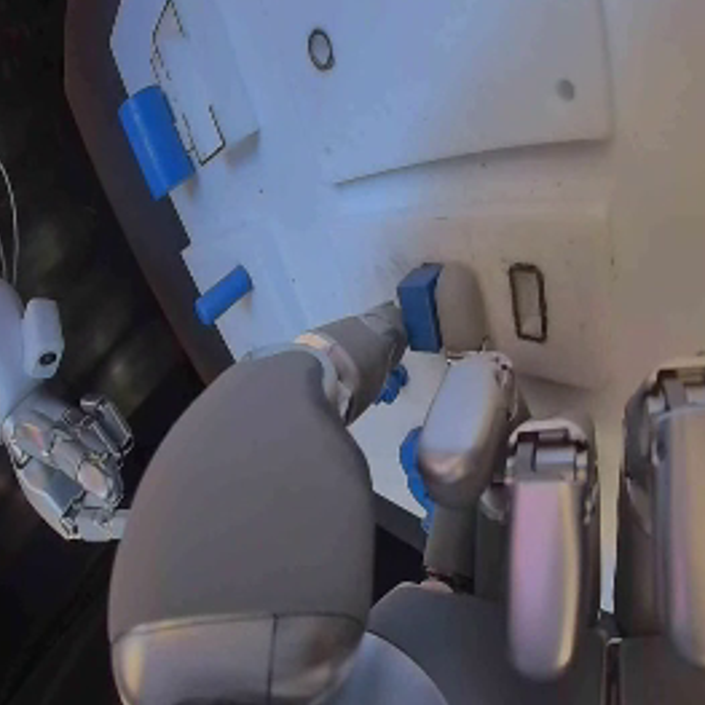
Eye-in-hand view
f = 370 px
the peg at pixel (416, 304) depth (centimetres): 12.6
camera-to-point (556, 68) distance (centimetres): 7.1
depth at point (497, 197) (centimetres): 10.6
